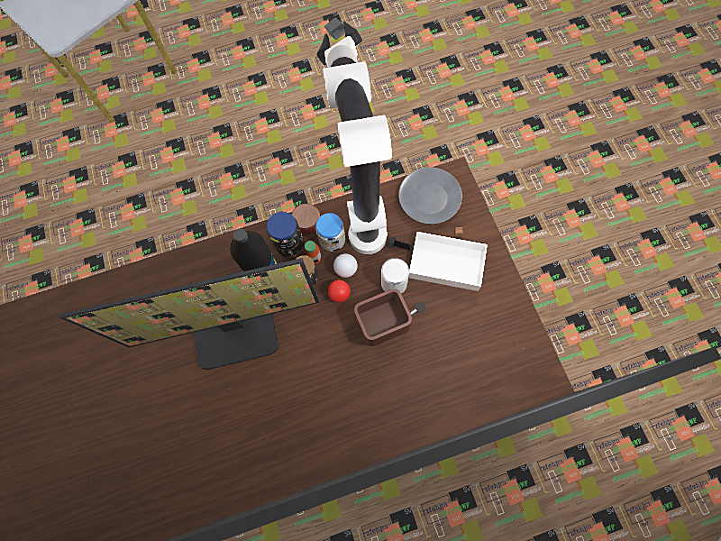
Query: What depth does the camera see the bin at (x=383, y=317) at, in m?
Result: 1.45
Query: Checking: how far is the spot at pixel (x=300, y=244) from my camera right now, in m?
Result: 1.49
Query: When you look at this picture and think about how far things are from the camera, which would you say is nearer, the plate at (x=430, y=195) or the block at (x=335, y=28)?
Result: block
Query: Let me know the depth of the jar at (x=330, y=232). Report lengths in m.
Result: 1.43
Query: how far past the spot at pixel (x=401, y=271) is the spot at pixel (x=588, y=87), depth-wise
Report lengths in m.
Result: 1.06
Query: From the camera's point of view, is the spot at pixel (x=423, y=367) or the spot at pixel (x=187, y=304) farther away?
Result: spot at pixel (x=423, y=367)
